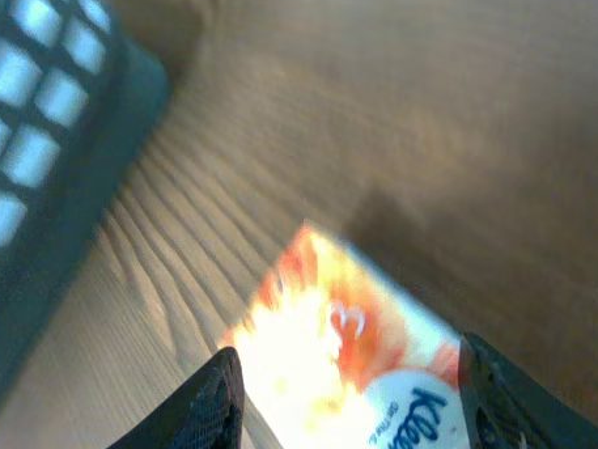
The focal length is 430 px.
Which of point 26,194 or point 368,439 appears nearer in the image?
point 368,439

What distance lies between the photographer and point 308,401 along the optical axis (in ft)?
0.38

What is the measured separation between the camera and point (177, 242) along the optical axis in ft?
0.74

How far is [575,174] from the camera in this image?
4.61 inches

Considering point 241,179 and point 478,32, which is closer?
point 478,32

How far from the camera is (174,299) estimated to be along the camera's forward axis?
0.705 feet

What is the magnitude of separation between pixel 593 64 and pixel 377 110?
7.5 cm

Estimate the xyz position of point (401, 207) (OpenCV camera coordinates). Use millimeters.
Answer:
(37, -6, 150)

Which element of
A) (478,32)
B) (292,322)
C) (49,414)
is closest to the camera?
(292,322)

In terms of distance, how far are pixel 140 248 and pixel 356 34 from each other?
0.527 ft

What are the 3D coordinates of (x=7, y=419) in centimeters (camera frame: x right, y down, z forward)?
(-18.4, 12.4, 28.5)

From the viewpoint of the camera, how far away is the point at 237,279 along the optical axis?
0.628 ft

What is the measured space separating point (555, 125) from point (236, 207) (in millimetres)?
137

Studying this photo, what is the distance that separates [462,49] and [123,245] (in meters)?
0.21

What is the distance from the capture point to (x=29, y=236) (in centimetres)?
24.9

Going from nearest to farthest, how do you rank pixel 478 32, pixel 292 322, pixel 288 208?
1. pixel 292 322
2. pixel 478 32
3. pixel 288 208

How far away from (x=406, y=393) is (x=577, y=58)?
114 millimetres

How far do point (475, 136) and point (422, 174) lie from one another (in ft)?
0.07

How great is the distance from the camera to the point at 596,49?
12.2 centimetres

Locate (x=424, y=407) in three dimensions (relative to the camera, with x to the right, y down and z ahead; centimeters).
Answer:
(3.0, 4.3, 9.8)

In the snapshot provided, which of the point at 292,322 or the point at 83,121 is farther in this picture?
the point at 83,121

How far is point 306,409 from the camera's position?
0.12 meters

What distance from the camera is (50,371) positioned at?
10.61 inches
